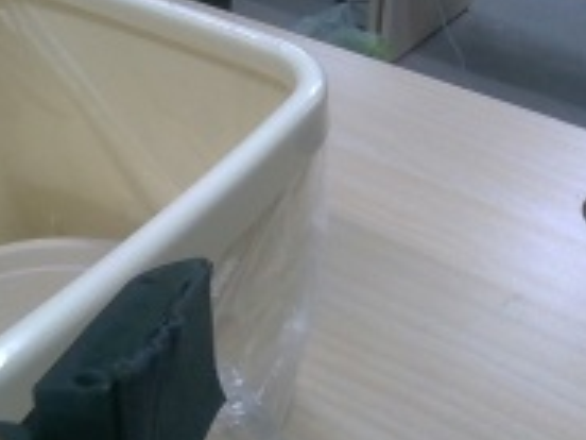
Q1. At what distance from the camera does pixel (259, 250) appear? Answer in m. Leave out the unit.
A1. 0.186

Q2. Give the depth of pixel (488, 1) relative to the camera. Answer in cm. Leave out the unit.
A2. 201.9

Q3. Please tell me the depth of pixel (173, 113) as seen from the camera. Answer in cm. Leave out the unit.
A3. 24.9

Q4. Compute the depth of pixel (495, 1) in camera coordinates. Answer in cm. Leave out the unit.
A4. 202.1

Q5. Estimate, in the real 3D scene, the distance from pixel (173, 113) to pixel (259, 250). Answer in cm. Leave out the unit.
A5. 8.4

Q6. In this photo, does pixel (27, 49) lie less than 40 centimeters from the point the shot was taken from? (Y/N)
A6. Y.

